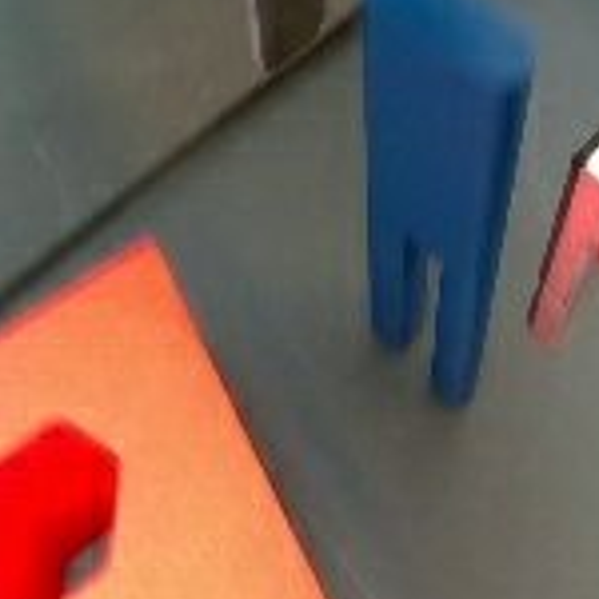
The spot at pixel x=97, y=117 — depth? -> Approx. 9.3 inches
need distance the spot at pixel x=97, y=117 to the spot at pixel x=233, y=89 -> Approx. 2.1 inches
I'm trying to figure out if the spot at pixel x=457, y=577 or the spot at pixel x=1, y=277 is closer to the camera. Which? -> The spot at pixel x=457, y=577
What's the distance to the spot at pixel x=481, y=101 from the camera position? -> Approx. 4.7 inches
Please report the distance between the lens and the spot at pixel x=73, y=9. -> Approx. 9.0 inches
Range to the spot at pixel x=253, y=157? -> Approx. 10.0 inches
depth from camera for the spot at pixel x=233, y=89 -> Approx. 10.1 inches
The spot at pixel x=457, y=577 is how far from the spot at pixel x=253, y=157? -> Approx. 5.7 inches
